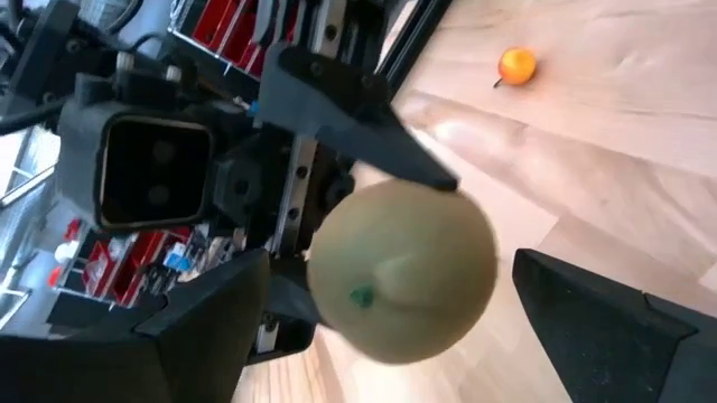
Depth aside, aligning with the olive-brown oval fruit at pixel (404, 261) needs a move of 1 millimetre right and 12 millimetres up.
